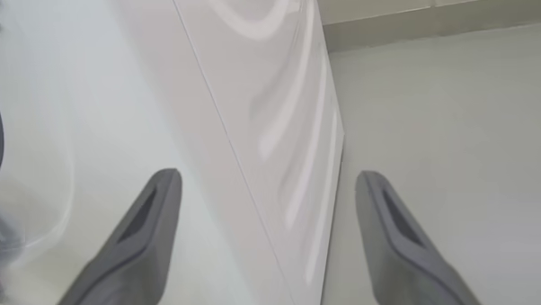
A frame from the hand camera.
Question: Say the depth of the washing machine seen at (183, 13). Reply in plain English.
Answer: The camera sees the washing machine seen at (183, 13) at a depth of 11 inches.

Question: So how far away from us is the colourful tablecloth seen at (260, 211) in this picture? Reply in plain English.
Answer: I can't find the colourful tablecloth in this picture.

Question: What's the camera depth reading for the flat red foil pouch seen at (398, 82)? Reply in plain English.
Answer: I don't see a flat red foil pouch.

